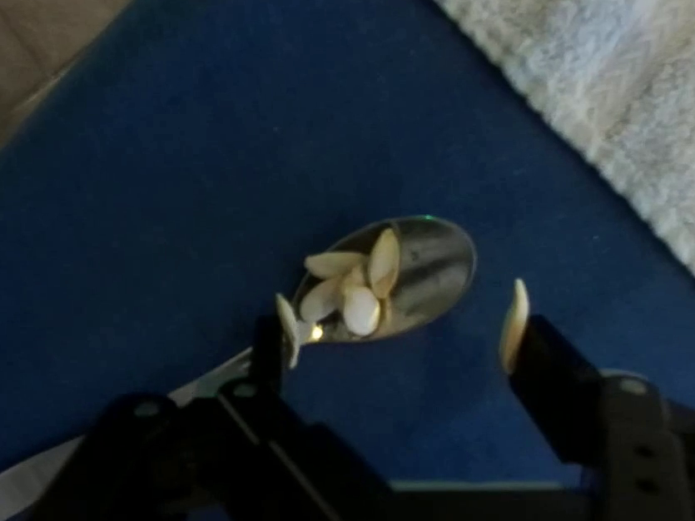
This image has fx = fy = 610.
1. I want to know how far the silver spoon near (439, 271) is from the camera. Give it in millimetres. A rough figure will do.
170 millimeters.
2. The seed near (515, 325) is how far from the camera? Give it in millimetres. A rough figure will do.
170 millimeters.
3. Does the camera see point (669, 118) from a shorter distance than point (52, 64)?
Yes.
